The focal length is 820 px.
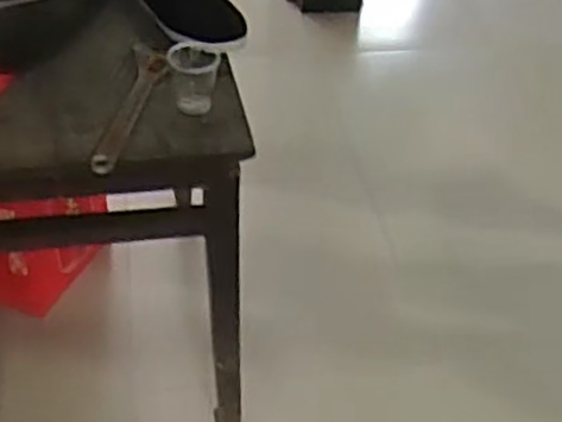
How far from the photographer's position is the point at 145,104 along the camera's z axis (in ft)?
3.565

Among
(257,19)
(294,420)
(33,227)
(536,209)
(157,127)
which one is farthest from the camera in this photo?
(257,19)

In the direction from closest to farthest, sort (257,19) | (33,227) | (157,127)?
(157,127)
(33,227)
(257,19)

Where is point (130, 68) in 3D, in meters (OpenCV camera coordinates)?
(-0.209, -0.197, 1.134)

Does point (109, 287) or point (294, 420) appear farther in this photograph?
point (109, 287)

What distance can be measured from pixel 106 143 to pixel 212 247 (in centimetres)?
23.0

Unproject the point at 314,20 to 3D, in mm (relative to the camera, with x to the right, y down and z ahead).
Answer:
(105, -601, 2590)

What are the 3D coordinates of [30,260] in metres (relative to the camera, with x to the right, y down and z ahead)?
(-0.463, 0.092, 1.512)

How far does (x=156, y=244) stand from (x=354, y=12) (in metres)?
1.265

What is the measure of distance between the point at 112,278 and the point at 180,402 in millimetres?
352

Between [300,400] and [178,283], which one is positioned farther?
[178,283]

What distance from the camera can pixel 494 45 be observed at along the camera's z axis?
226.3 cm

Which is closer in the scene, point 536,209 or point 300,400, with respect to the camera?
point 300,400

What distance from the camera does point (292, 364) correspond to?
1.547 m

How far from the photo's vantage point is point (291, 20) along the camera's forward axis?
2528 millimetres

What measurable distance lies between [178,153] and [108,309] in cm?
69.6

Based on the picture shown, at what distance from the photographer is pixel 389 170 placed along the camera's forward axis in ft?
6.300

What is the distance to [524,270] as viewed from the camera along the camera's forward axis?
6.308 ft

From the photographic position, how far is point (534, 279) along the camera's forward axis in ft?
6.309

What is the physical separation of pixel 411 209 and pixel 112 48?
97.3cm

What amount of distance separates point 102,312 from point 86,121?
0.662 m

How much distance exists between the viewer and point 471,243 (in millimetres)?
1928

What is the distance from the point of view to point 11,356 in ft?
4.882
